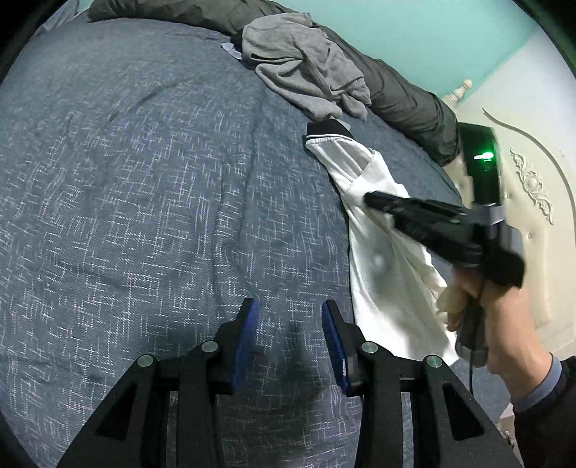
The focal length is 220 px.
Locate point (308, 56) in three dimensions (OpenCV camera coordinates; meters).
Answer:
(0.042, -0.435, 0.366)

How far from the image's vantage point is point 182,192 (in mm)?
168

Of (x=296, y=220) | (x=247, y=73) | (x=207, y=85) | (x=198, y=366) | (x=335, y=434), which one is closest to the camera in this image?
(x=198, y=366)

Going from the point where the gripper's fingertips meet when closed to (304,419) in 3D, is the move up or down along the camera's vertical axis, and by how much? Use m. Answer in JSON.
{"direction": "down", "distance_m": 0.102}

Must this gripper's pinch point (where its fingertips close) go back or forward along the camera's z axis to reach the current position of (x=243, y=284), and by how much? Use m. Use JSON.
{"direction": "forward", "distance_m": 0.032}

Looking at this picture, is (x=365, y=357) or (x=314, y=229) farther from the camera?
(x=314, y=229)

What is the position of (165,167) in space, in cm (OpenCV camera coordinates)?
(-11.1, -7.2, 16.7)

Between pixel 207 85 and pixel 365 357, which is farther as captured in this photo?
pixel 207 85

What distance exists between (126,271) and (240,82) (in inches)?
14.91

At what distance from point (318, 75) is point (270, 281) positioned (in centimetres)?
47.9

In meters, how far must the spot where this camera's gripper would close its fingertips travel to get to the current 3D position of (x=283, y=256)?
0.073

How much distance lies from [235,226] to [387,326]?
187 mm

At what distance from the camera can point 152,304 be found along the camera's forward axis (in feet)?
0.414

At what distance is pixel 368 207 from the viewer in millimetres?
241

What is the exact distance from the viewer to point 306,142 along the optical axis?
0.963 ft

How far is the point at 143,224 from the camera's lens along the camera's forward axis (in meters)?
0.139

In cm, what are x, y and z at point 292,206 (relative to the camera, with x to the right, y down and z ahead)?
(0.2, -4.4, 23.1)

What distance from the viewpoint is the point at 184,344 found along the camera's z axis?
0.126 m

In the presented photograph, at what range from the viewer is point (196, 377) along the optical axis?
0.197 ft

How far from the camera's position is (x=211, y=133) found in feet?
0.711

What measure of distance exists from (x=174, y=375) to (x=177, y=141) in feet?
0.685

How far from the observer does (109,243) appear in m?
0.119

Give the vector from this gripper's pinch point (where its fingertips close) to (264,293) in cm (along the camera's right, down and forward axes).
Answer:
(-2.0, 0.1, 4.5)

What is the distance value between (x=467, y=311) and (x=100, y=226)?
31.1 centimetres

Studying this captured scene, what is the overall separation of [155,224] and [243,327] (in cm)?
10.9

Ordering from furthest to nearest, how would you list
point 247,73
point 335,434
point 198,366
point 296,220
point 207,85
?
point 247,73 > point 207,85 > point 296,220 > point 335,434 > point 198,366
